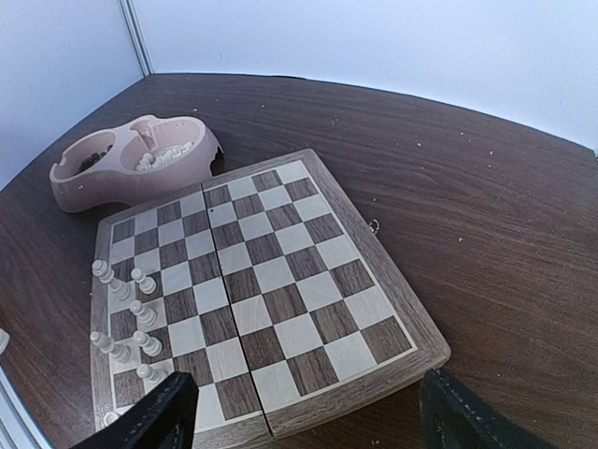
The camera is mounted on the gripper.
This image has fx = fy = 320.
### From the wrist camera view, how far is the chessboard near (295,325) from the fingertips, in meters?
0.15

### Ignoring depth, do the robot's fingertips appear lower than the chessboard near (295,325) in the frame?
yes

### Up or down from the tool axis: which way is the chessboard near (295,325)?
down

